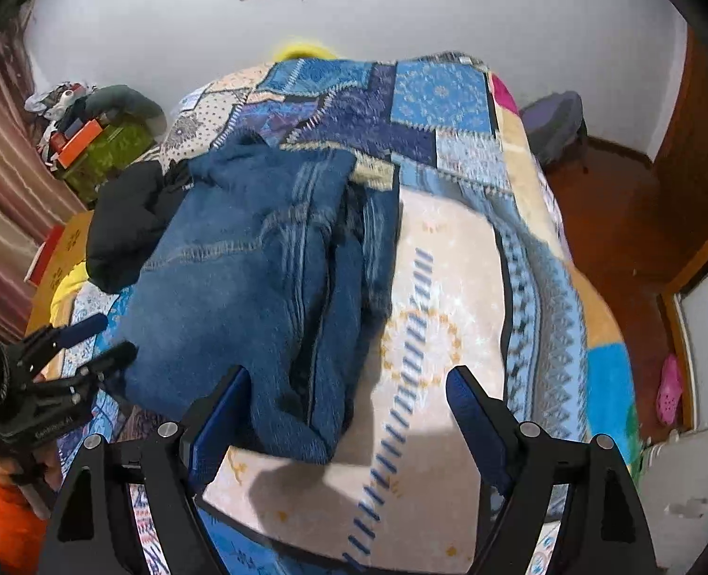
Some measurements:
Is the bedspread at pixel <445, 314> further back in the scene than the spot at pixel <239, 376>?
yes
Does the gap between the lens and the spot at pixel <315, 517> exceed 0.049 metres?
yes
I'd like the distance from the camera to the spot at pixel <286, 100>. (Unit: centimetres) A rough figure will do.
The spot at pixel <286, 100> lies at roughly 48 centimetres from the camera.
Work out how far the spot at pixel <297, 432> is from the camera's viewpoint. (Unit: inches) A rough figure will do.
From where the picture was taken, the spot at pixel <297, 432> is about 5 inches away.
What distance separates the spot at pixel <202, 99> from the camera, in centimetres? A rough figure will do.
Relative to the camera, the spot at pixel <202, 99> sits at a depth of 48 centimetres.
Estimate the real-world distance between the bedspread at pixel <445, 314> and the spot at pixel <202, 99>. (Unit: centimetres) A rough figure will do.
In the real scene, the bedspread at pixel <445, 314> and the spot at pixel <202, 99> are separated by 66 centimetres, point to point.
